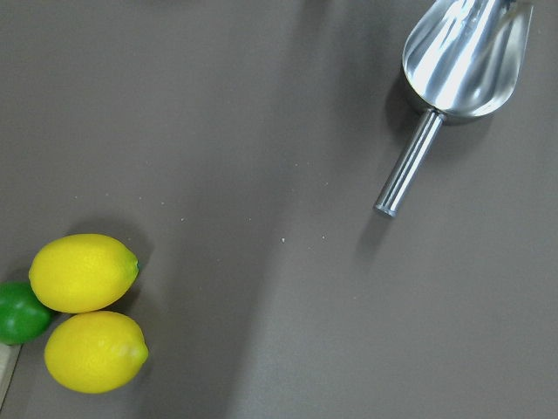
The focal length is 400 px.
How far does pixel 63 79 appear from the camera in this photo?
398 mm

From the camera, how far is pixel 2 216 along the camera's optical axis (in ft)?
1.298

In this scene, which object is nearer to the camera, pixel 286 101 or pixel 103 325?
pixel 103 325

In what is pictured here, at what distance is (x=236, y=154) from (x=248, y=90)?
0.063m

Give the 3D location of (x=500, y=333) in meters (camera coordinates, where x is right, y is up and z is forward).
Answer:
(0.197, -0.112, 0.361)

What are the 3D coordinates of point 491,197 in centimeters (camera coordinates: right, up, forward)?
(19.2, 1.0, 36.7)

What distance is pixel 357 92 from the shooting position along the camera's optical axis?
1.244 ft

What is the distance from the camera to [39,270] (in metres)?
0.331

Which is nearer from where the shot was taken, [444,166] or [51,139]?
[444,166]

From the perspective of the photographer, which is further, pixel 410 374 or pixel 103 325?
pixel 410 374

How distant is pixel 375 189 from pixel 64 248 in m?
0.274

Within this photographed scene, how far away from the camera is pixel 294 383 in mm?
370

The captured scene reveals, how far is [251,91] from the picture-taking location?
0.385 meters

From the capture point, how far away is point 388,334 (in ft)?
1.205

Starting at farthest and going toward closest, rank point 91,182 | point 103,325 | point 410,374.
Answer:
point 91,182, point 410,374, point 103,325

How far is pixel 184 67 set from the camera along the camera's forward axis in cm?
39.1

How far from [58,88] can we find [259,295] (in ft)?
0.928

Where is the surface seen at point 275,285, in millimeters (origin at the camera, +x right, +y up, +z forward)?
(-5, -72, 376)

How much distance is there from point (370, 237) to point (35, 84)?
1.183ft

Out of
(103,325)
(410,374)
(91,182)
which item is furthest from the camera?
(91,182)

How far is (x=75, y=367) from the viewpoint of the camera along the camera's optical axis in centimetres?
32.0

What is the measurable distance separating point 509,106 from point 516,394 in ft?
0.852

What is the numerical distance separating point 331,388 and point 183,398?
13.8 cm
